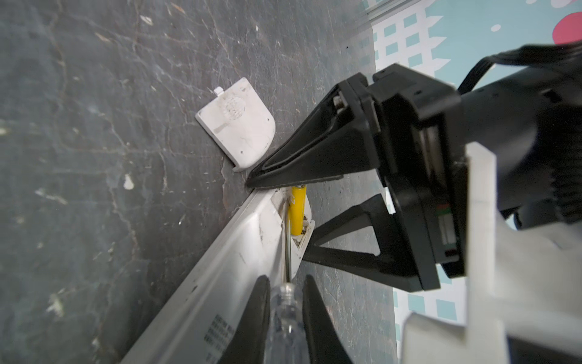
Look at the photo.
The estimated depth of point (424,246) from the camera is 4.1 inches.
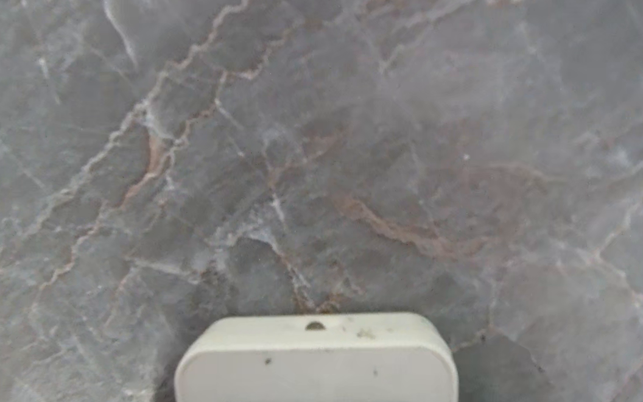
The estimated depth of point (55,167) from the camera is 3.5 inches.
